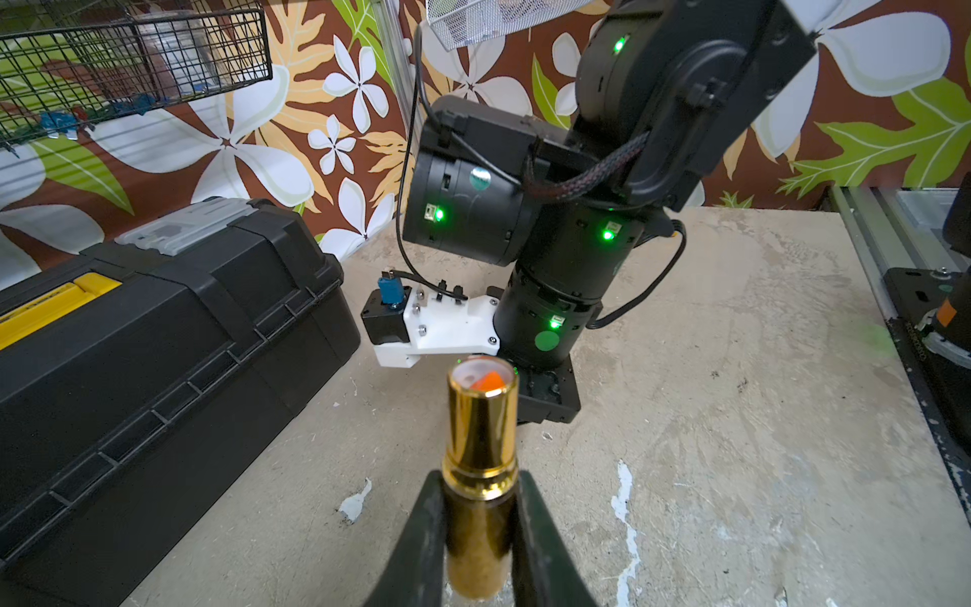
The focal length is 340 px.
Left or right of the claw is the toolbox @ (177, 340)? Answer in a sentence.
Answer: Relative to my fingers, the toolbox @ (177, 340) is on my left.
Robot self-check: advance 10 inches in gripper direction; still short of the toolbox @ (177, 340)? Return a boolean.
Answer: False
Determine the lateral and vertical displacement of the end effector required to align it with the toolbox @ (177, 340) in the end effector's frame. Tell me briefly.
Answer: Move the gripper 9.2 inches left and 2.2 inches down.
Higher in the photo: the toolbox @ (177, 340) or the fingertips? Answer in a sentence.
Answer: The toolbox @ (177, 340) is higher in the photo.
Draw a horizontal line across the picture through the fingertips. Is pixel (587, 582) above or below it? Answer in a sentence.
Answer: In the picture, pixel (587, 582) is below the fingertips.
